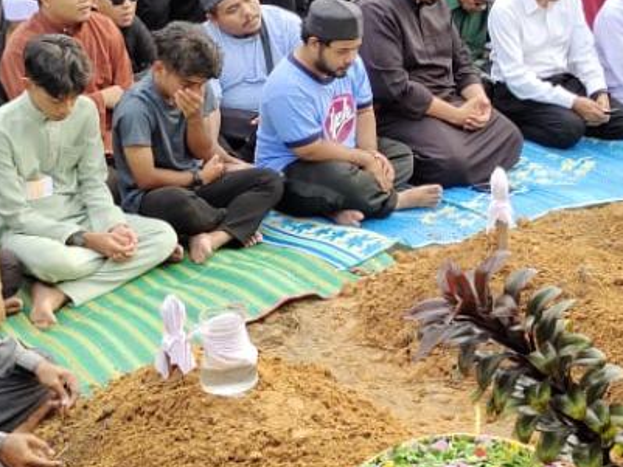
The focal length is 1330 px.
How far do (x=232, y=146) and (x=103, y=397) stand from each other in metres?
2.80

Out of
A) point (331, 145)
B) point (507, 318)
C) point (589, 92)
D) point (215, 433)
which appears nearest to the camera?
point (507, 318)

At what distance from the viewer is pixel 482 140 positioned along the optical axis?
7598mm

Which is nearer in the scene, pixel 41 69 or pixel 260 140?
pixel 41 69

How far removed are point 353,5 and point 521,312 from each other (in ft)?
13.7

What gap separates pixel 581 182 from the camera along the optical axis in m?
7.54

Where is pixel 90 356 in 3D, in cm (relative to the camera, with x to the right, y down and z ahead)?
(-92, 52, 565)

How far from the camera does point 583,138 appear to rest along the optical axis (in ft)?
27.3

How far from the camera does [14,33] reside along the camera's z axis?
683cm

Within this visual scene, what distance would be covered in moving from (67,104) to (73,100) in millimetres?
50

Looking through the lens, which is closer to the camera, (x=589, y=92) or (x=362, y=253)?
(x=362, y=253)

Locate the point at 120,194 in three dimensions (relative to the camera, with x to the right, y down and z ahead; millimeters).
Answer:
(-951, -193, 6720)

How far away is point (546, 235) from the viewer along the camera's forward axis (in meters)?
6.50

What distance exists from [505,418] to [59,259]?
7.18ft

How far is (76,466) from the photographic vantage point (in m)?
4.66

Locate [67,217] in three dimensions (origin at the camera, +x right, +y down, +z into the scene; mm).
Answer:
(-1121, -71, 6214)

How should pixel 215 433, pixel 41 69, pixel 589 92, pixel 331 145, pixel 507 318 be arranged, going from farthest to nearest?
1. pixel 589 92
2. pixel 331 145
3. pixel 41 69
4. pixel 215 433
5. pixel 507 318

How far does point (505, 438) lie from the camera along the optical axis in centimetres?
478

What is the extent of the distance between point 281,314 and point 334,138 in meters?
1.37

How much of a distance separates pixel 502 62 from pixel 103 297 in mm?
3239

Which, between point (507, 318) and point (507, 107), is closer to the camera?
point (507, 318)

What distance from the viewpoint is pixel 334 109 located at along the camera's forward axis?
6.94m

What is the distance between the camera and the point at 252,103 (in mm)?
7451
